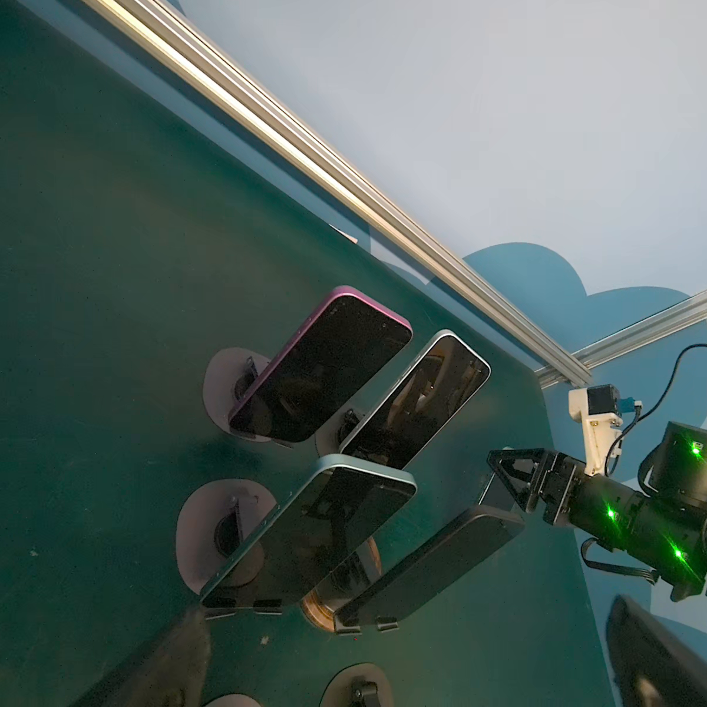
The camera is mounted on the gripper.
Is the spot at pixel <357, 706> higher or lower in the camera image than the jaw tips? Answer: lower
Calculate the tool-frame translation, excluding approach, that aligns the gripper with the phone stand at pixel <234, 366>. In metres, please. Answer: left: 0.15 m / down: 0.05 m
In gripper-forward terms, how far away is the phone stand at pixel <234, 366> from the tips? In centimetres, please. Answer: 27 cm
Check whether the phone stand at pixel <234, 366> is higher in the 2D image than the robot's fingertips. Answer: yes
